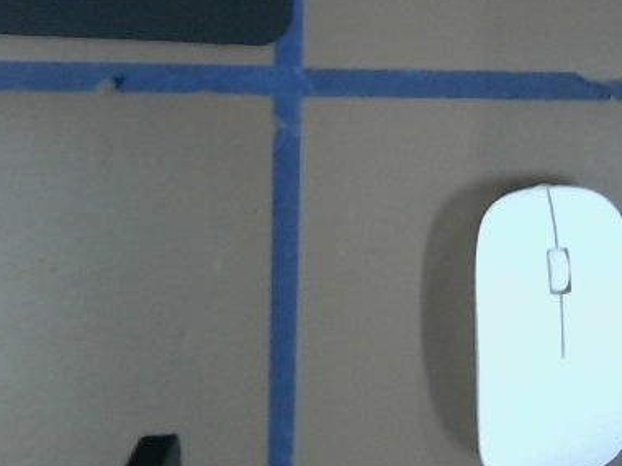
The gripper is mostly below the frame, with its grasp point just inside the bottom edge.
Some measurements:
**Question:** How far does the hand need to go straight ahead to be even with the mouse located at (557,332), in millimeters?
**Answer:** 102 mm

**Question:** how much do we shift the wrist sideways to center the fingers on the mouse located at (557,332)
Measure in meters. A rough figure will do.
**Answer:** 0.06 m right

